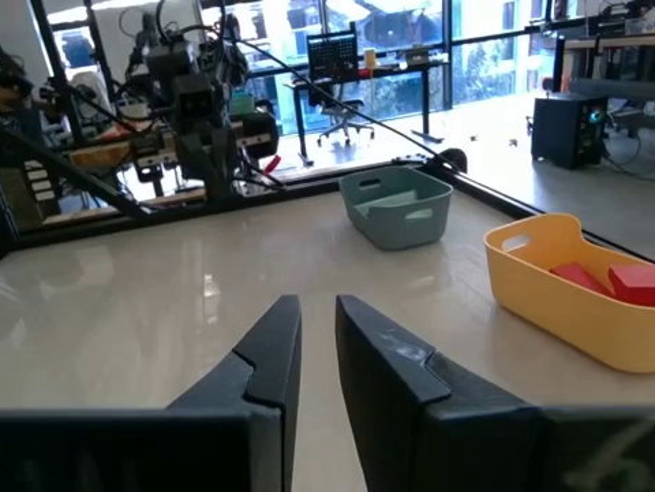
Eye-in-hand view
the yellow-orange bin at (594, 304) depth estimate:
308 millimetres
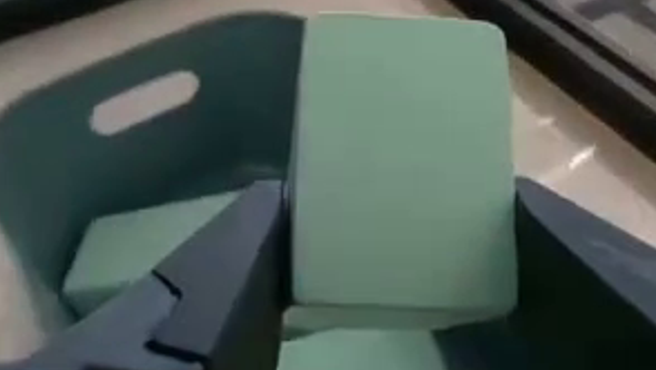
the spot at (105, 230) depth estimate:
203 millimetres
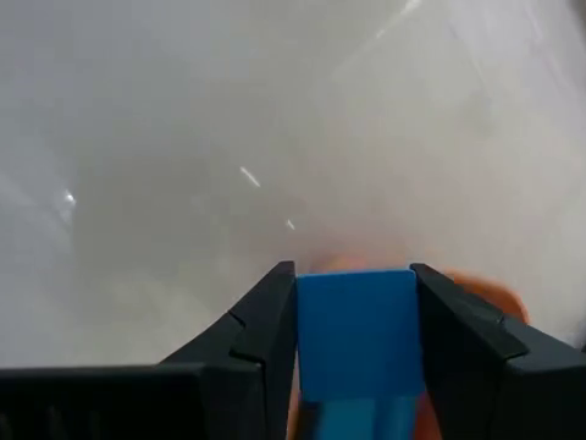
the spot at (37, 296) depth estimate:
189 millimetres
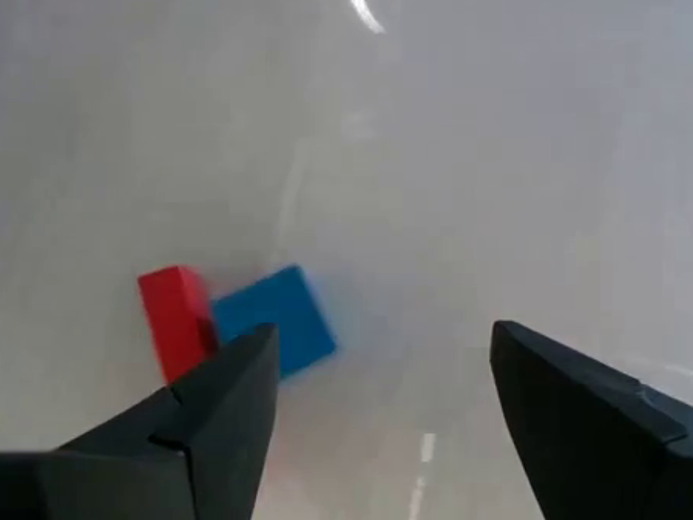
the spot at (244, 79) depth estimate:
179 millimetres
